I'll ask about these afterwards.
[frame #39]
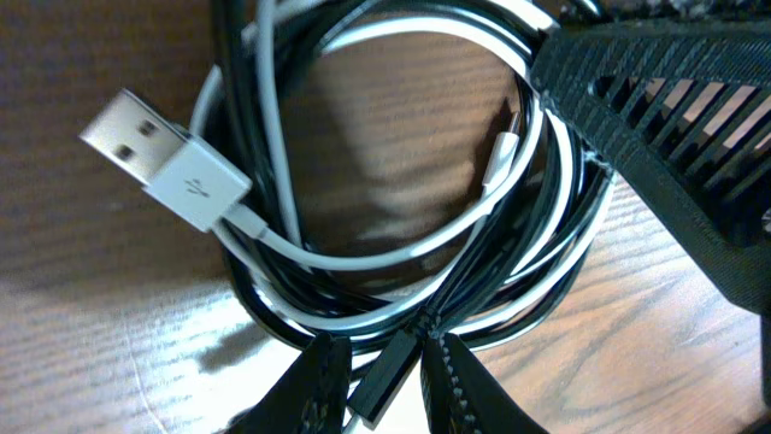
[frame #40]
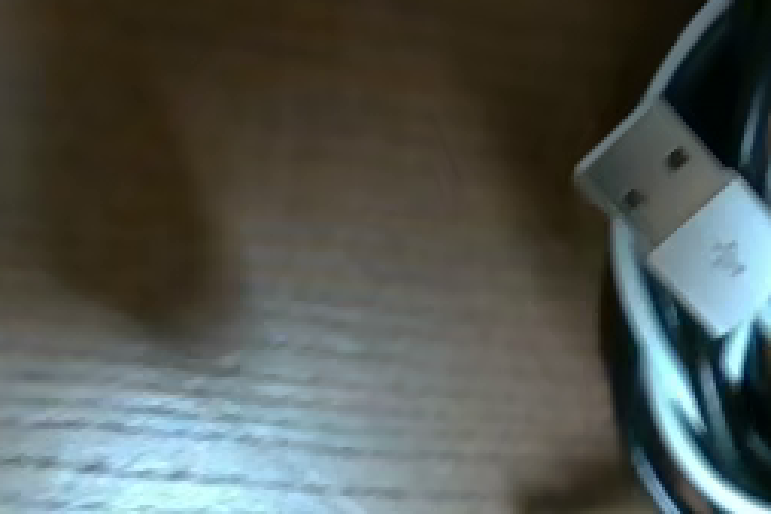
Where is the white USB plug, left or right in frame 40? right
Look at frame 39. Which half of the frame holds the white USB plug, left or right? left
